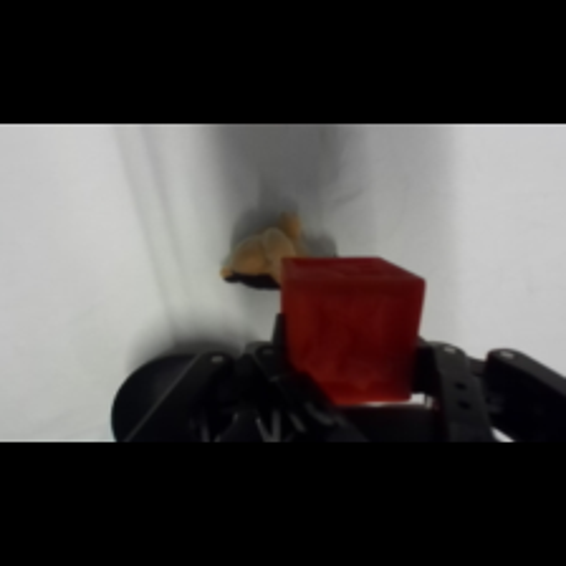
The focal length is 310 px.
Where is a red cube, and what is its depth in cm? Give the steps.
Position in the image: (349, 324)
Endpoints: (286, 332), (418, 332)
Size in the image = 418 − 286 = 132 px
Actual size ≈ 5.2 cm
Distance = focal length × actual size / size in the image = 310 × 5.2 / 132 = 12.2 cm
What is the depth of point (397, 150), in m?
0.311
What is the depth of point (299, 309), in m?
0.117
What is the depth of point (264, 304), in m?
0.350
